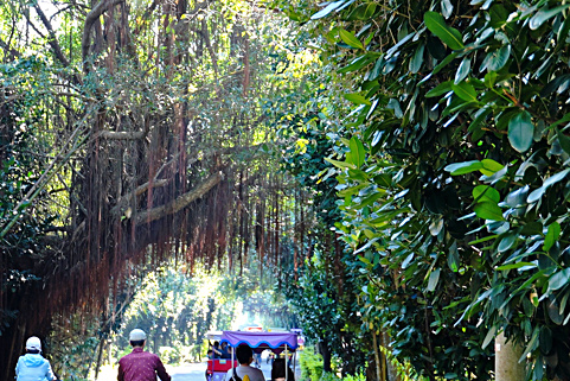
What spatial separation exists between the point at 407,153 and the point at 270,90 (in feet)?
41.2

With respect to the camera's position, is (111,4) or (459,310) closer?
(459,310)

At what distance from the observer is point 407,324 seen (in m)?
9.73

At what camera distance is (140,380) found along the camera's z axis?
475 inches

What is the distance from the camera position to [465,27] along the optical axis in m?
5.08

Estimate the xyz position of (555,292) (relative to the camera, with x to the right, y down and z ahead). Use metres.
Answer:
(0.97, 0.37, 3.86)

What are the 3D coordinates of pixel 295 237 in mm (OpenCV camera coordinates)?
(180, 872, 19124)

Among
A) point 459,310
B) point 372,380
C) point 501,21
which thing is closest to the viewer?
point 501,21

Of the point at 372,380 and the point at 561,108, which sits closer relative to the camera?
the point at 561,108

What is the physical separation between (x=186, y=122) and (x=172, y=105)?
449 mm

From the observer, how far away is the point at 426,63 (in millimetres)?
4294

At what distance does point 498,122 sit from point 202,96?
1400 cm

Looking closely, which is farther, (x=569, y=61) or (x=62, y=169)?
(x=62, y=169)

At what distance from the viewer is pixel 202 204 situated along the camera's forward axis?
743 inches

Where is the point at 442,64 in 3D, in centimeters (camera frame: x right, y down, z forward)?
(62, -50, 416)

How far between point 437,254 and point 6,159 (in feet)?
43.3

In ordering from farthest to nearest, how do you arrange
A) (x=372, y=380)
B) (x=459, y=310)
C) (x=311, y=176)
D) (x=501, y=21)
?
(x=372, y=380) → (x=311, y=176) → (x=459, y=310) → (x=501, y=21)

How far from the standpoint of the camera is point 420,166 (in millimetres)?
4758

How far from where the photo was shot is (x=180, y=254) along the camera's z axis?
19.7 m

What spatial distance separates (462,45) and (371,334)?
47.4 feet

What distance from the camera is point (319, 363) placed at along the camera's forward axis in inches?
1658

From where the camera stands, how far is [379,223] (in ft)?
18.1

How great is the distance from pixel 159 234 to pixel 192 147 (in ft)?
6.28
